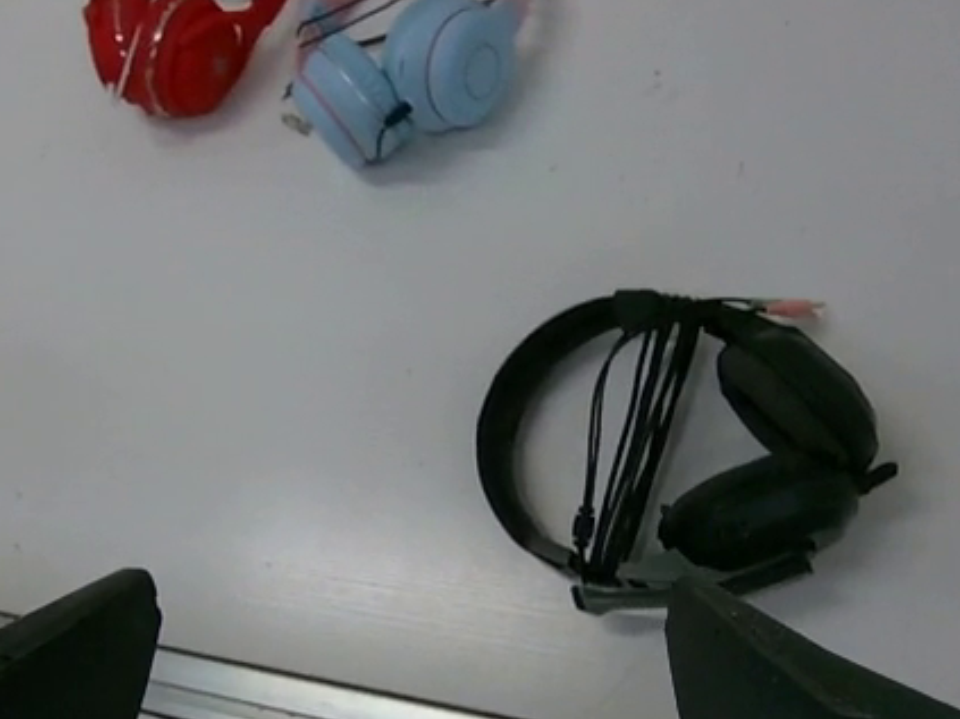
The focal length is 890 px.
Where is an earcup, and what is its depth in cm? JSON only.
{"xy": [450, 62], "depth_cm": 54.0}
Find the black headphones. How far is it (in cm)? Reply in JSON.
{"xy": [747, 529], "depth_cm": 41.5}
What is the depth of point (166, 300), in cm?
64.5
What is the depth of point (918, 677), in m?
0.427
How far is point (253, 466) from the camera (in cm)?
58.2
